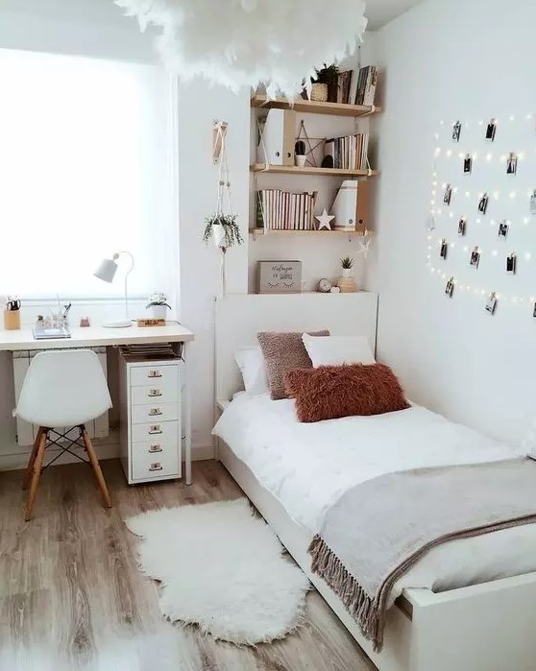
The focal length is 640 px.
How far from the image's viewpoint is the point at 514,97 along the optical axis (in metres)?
2.94

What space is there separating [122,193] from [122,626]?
2446mm

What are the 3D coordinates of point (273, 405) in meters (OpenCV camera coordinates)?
(0.03, 0.37, 3.41)

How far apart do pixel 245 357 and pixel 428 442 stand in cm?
132

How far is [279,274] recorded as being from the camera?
405cm

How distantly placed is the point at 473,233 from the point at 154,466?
6.85ft

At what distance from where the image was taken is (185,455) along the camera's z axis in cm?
357

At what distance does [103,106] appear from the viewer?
3693 millimetres

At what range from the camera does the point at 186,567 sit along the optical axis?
8.73 feet

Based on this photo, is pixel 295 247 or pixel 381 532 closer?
pixel 381 532

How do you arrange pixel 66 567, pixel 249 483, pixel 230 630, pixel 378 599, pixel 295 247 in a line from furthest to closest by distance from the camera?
1. pixel 295 247
2. pixel 249 483
3. pixel 66 567
4. pixel 230 630
5. pixel 378 599

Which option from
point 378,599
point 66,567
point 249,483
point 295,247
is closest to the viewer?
point 378,599

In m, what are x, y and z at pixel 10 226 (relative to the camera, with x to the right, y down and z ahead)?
(-1.46, -0.62, 3.62)

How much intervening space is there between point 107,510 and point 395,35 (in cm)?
316

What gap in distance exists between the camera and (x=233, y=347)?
3.90m

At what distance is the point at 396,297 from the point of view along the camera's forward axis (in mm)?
3969

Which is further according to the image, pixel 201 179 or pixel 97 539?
pixel 201 179

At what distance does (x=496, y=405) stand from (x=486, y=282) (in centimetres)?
61

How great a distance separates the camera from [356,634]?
2213 millimetres

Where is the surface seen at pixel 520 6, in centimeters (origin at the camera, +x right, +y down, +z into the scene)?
(113, -148, 288)

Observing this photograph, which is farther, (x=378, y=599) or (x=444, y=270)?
(x=444, y=270)

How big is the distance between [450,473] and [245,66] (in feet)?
5.48

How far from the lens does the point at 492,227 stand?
3104 millimetres
